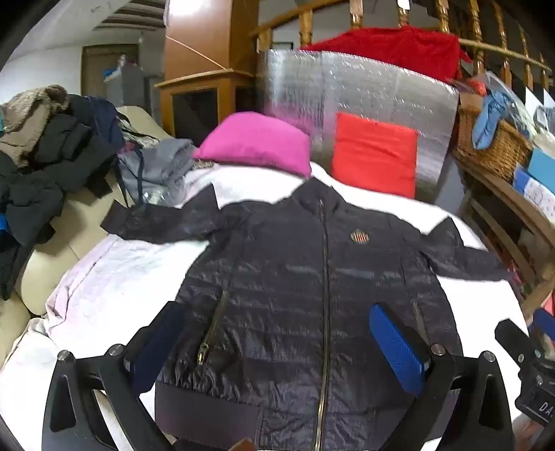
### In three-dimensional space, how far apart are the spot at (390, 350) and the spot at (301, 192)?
Straight line: 56 cm.

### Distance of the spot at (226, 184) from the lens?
70 cm from the camera.

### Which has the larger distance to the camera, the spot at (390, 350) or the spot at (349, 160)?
Farther: the spot at (349, 160)

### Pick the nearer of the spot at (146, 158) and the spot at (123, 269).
Should be the spot at (123, 269).

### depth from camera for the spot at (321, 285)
The camera is 35 cm from the spot at (321, 285).

